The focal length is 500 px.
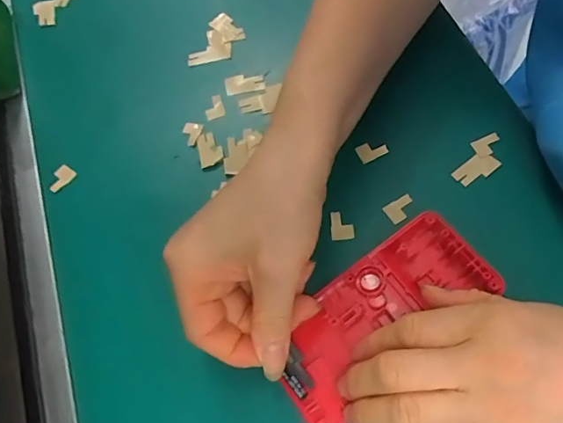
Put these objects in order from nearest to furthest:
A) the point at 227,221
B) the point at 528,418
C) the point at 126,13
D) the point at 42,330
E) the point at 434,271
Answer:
the point at 528,418 → the point at 227,221 → the point at 434,271 → the point at 42,330 → the point at 126,13

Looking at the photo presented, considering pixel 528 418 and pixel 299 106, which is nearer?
pixel 528 418

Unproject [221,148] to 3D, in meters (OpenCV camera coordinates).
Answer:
(-0.037, -0.041, 0.332)

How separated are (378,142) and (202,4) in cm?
19.5

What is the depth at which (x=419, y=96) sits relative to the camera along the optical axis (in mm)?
315

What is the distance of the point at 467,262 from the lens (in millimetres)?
256

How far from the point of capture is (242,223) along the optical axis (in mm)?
228

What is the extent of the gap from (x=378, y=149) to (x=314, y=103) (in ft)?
0.28

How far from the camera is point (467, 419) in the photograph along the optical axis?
0.19 m

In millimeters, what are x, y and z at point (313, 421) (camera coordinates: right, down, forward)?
(16, 103, 241)

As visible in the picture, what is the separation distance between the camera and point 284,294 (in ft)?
0.76

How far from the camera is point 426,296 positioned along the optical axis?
239 mm

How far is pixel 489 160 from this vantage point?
0.29 meters

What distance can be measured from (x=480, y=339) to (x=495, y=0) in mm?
480

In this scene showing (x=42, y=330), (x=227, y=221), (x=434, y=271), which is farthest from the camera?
(x=42, y=330)

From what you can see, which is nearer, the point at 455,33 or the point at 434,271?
the point at 434,271

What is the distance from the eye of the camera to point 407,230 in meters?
0.28

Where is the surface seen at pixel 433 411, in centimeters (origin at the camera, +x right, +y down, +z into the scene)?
(6.2, 8.1, 19.5)

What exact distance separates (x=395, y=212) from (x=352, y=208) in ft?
0.09

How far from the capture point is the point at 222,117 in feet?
1.14

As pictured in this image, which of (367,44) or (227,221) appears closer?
(227,221)

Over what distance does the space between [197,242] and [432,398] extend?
0.12m
